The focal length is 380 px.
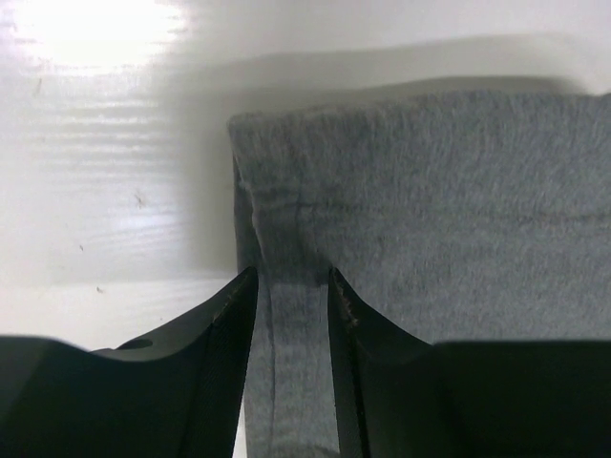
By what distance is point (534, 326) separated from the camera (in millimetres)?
193

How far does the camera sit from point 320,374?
0.185 meters

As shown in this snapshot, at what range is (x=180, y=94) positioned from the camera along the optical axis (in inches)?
4.51

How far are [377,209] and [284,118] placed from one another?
5.0 cm

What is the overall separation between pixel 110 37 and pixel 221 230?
7.0 cm

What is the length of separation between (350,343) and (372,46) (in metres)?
0.091

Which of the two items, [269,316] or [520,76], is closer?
[520,76]

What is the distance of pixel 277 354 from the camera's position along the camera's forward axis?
0.568 ft

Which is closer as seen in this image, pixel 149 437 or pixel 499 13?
pixel 149 437

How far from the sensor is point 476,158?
0.444ft

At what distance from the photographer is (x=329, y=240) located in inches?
5.75

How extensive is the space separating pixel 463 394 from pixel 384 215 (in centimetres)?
11.7

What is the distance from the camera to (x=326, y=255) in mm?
149

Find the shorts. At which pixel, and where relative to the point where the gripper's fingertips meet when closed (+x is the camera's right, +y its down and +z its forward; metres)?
[430,210], offset (0.055, -0.025, -0.003)

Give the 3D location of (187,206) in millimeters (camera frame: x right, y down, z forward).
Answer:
(-42, -9, 134)

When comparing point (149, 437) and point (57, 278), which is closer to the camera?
point (149, 437)

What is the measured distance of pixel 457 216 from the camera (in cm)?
15.0

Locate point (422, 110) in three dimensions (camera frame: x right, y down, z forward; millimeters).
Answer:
(38, -40, 123)
